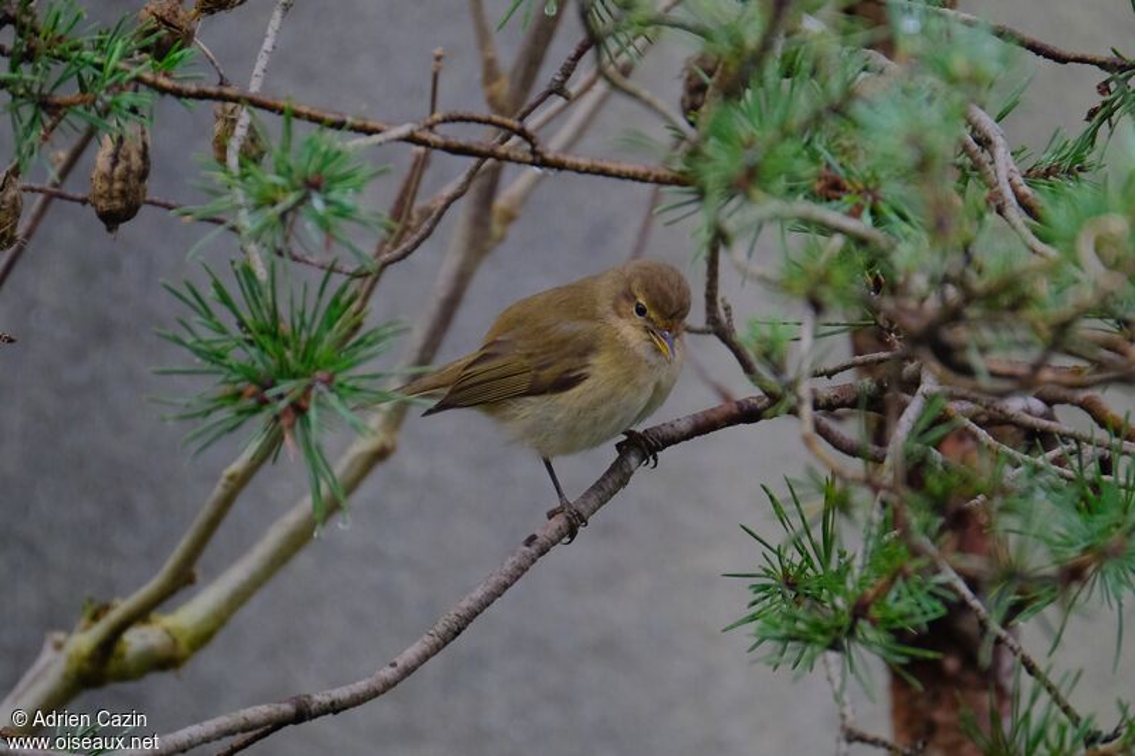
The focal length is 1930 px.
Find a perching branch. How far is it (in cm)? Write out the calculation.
Location: (505, 573)
Edges: (165, 749), (868, 380)
Apparent span = √((868 − 165)² + (749 − 380)²) = 794 px
Real span ≈ 27.6 cm
Depth = focal length × real span ÷ apparent span = 1930 × 27.6 ÷ 794 = 67.1 cm
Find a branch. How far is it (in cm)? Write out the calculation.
Location: (416, 136)
Edges: (135, 77), (684, 183)
Apparent span = √((684 − 135)² + (183 − 77)²) = 559 px
Real span ≈ 16.5 cm
Depth = focal length × real span ÷ apparent span = 1930 × 16.5 ÷ 559 = 57.0 cm
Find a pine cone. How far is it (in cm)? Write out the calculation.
Location: (121, 176)
Edges: (108, 230), (134, 124)
Apparent span = √((134 − 108)² + (230 − 124)²) = 109 px
Real span ≈ 3.6 cm
Depth = focal length × real span ÷ apparent span = 1930 × 3.6 ÷ 109 = 63.7 cm
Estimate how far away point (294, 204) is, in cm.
52.8
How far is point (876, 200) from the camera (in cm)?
54.5
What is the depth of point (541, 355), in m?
0.993
